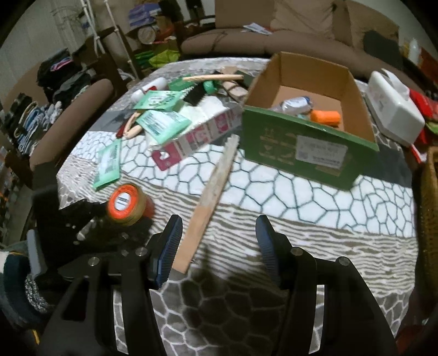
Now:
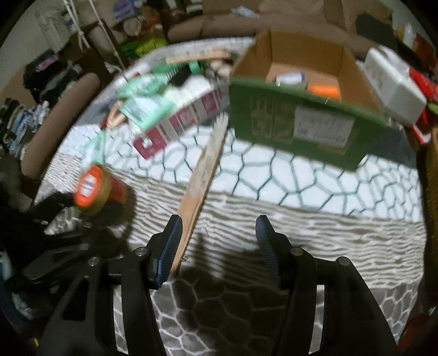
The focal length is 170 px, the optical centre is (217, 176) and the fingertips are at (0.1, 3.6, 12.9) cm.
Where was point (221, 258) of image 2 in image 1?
[226, 262]
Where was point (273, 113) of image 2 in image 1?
[278, 137]
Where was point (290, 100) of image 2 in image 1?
[294, 126]
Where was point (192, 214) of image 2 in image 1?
[203, 222]
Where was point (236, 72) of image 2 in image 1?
[248, 100]
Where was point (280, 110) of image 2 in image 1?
[285, 135]
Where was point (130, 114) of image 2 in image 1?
[147, 126]
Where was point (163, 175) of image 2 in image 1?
[178, 186]
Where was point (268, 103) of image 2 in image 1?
[274, 128]
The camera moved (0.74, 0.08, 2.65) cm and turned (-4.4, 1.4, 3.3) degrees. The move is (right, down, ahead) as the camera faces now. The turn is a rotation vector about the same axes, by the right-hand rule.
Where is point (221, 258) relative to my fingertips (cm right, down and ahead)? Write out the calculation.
In image 1: (226, 262)
Lens distortion: small
Corrected for the turn = (226, 262) rotated by (4.4, -1.4, -3.3) degrees = (226, 246)
Shift in y = 246 − 258 = -12 px
Pixels from centre = 246 − 176 = 70 px
Depth = (focal length × move down − pixels from centre × move ahead) ÷ shift = (170 × 0.08 − 70 × 2.65) ÷ (-12) = (13.6 − 185.5) ÷ (-12) = -171.9 ÷ (-12) = 14.3 cm
Right of the camera ≈ 0.3 cm
Down from the camera ≈ 7.6 cm
From the fingertips = (right, down, depth) − fingertips = (0.3, 7.6, 14.3) − (0.1, 3.6, 12.9) = (0.2, 4.0, 1.4) cm
Between the fingers? no
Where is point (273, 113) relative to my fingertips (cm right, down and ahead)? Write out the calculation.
In image 1: (278, 137)
Lens distortion: small
Corrected for the turn = (278, 137) rotated by (4.4, -1.4, -3.3) degrees = (272, 120)
Shift in y = 120 − 113 = 7 px, too small to triangulate
Depth ≈ 15.0 cm
Right of the camera ≈ 5.4 cm
Down from the camera ≈ -6.1 cm
From the fingertips = (right, down, depth) − fingertips = (5.4, -6.1, 15.0) − (0.1, 3.6, 12.9) = (5.3, -9.7, 2.1) cm
Between the fingers? no
